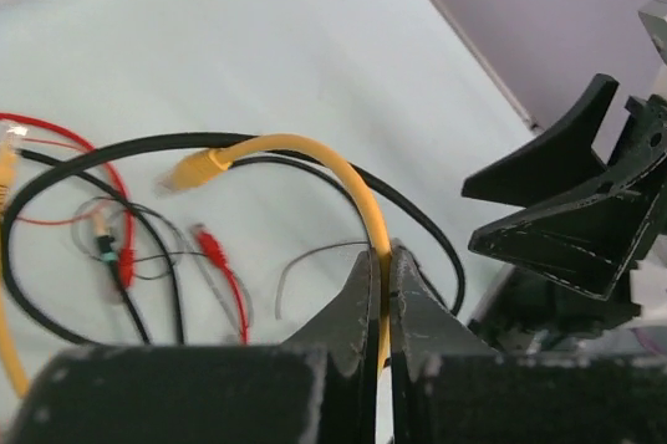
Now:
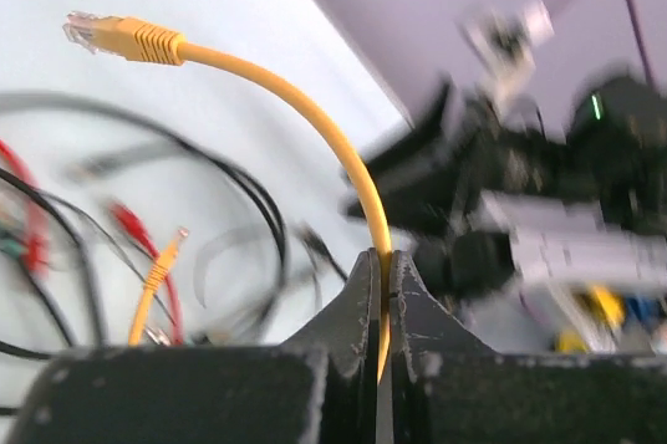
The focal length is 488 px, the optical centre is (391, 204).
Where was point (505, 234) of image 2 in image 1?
[627, 265]
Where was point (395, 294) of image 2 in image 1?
on the gripper
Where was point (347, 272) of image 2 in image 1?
[440, 291]
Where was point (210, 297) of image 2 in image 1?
[287, 311]
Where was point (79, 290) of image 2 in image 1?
[163, 300]
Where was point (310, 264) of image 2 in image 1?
hidden
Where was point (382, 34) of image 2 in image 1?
[500, 23]
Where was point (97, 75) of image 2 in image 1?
[196, 84]
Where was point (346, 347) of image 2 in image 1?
on the gripper
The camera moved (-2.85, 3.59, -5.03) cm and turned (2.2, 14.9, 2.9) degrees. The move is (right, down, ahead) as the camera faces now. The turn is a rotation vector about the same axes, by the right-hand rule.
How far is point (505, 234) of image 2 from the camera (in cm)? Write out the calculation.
Match in image 1: (627, 265)
Lens distortion: small
Corrected for the turn = (627, 265) rotated by (-2.2, -14.9, -2.9) degrees = (489, 270)
Disparity in y = 270 - 234 = 36 px
Pixels from centre = 270 - 204 = 66 px
Depth = (focal length × move down - pixels from centre × move ahead) / disparity = (488 × 3.59 - 66 × (-5.03)) / 36 = (1751.92 - (-331.98)) / 36 = 2083.9 / 36 = 57.9 cm
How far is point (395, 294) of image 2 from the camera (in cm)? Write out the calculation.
Match in image 1: it moves with the camera, so can't triangulate
Depth ≈ 10.8 cm
